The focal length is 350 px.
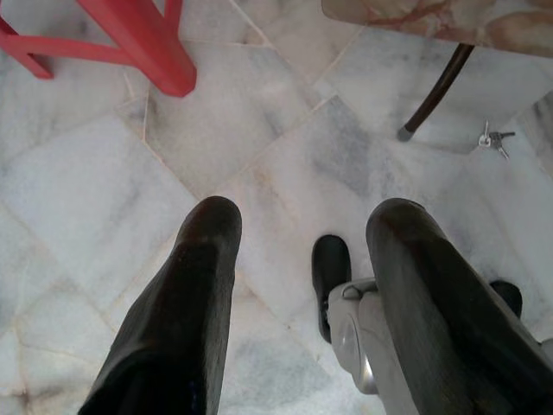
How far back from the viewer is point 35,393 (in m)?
0.674

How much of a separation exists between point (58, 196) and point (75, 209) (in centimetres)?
4.5

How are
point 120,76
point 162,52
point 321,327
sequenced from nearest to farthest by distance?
point 162,52
point 321,327
point 120,76

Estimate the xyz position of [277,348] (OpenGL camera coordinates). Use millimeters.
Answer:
(1, -265, -646)

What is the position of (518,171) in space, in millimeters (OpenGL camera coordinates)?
(451, 64, -648)

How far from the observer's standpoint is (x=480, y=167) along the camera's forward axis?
651 millimetres

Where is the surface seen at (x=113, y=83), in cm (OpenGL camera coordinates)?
(-32.5, 24.3, -69.0)

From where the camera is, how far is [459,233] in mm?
647

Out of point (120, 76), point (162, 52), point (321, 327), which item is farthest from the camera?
point (120, 76)

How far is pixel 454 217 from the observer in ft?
2.128

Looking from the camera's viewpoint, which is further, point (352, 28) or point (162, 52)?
point (352, 28)

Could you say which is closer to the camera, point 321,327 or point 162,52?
point 162,52

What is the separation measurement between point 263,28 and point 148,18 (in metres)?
0.256

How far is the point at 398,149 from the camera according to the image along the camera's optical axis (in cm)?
65.7

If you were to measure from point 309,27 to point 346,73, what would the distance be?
0.117 m

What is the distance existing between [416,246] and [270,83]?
65.0 cm

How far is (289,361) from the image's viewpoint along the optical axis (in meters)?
0.644

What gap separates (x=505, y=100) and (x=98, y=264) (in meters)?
0.841

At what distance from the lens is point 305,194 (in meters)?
0.660

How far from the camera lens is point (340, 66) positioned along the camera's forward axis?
67.1 cm

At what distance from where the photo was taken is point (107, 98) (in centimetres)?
68.9

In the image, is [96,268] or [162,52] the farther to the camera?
[96,268]

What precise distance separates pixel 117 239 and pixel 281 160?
35.1 cm
